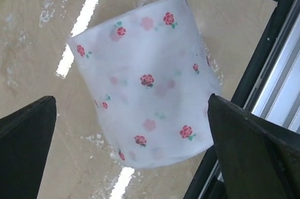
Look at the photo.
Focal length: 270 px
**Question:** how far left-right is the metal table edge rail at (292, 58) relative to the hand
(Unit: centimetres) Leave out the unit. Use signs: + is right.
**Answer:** +17.8

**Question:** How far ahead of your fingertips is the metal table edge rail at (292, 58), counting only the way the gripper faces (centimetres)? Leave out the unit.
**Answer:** 11.7

